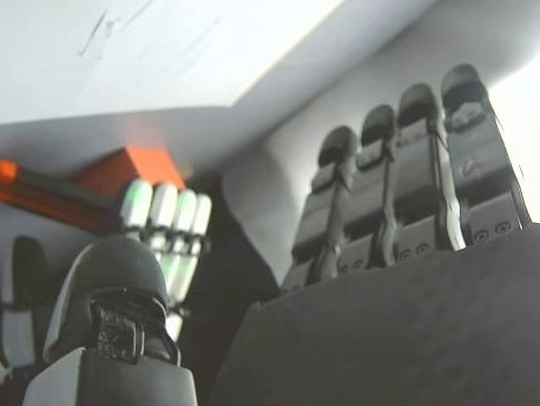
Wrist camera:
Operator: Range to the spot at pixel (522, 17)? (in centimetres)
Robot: Depth: 31.7 centimetres.
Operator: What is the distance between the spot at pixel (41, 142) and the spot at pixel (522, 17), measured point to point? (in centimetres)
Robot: It comes to 39.6 centimetres.
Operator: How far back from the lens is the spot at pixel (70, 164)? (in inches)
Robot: The spot at pixel (70, 164) sits about 13.6 inches away.
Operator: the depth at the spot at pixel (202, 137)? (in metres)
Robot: Its depth is about 0.425 metres.
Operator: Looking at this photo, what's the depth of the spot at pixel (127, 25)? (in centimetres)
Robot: Roughly 20.5 centimetres.
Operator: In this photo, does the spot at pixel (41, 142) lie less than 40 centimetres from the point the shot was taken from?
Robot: yep
